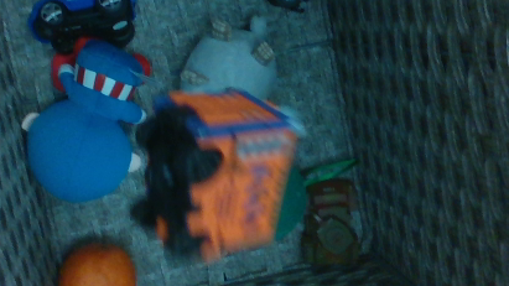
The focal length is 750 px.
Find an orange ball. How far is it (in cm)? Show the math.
Pixel: (98, 282)
Edges: (57, 282), (136, 282)
Size in pixels = 136 - 57 = 79 px
Actual size ≈ 4.6 cm
Distance from the camera = focal length * actual size / size in pixels = 750 * 4.6 / 79 = 43.7 cm
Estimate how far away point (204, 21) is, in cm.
44.4
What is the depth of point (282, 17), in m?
0.45
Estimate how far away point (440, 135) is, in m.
0.36
